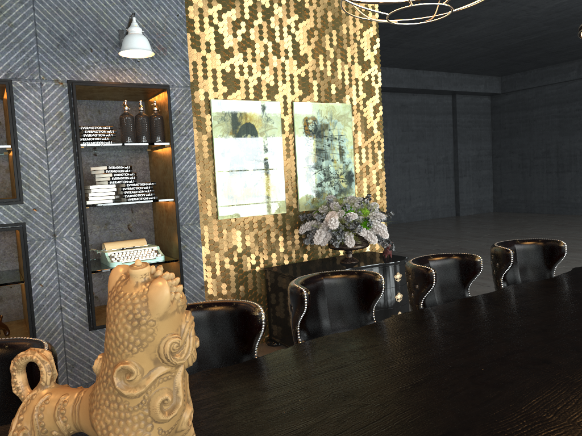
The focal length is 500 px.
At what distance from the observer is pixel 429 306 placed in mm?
2717

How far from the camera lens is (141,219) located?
4532 millimetres

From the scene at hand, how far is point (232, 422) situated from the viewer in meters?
1.39

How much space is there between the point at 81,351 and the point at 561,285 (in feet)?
10.7

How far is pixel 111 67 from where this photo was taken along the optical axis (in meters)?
3.79

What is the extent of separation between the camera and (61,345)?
3674 mm

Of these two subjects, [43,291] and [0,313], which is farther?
[0,313]

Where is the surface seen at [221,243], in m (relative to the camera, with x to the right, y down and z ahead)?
(-0.63, 0.28, 4.59)

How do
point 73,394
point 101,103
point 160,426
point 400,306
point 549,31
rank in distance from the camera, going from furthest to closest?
point 549,31
point 400,306
point 101,103
point 73,394
point 160,426

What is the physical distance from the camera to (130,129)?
12.7ft

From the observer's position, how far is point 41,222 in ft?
11.7

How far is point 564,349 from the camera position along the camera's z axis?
179 cm

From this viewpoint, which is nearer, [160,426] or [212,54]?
[160,426]

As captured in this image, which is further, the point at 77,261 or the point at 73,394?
the point at 77,261

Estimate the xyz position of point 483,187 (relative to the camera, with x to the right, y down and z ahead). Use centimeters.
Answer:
(632, -83, 1651)

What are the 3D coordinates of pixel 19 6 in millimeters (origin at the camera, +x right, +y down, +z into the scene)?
(-1867, -1419, 3460)

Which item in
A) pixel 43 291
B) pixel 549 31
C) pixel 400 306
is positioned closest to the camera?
pixel 43 291

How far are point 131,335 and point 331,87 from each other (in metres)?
4.54

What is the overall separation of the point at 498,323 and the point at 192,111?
10.4 feet

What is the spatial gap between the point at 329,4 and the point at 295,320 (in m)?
3.86

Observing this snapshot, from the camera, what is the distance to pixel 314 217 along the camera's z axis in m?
4.77

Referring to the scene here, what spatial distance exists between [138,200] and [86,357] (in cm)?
124

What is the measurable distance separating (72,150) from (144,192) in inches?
24.3
